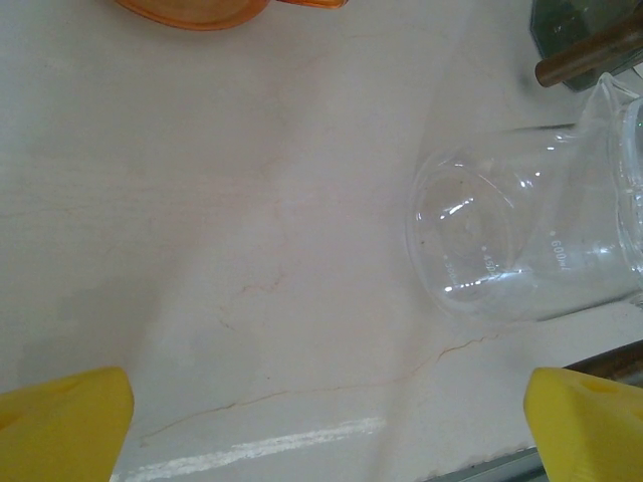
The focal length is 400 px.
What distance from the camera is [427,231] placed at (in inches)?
9.15

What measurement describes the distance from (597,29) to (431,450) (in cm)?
30.3

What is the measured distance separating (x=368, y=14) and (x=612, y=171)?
166 mm

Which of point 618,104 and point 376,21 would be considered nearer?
point 618,104

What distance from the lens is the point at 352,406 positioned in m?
0.196

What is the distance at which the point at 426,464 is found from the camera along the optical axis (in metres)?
0.211

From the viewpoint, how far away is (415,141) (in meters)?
0.238

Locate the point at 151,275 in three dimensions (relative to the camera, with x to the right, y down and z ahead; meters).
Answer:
(-0.071, 0.015, 0.163)

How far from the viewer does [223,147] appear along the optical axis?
18.4cm

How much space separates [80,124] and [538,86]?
30.9 cm

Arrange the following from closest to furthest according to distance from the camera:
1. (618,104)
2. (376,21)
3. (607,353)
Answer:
(618,104)
(607,353)
(376,21)

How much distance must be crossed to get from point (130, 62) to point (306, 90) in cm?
8.5

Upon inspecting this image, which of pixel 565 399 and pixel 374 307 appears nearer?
pixel 565 399

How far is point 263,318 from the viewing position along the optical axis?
0.597 ft

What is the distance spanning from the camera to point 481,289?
247mm

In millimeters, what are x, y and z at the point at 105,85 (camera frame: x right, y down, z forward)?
(-91, -65, 165)

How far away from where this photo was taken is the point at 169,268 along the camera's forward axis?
167mm
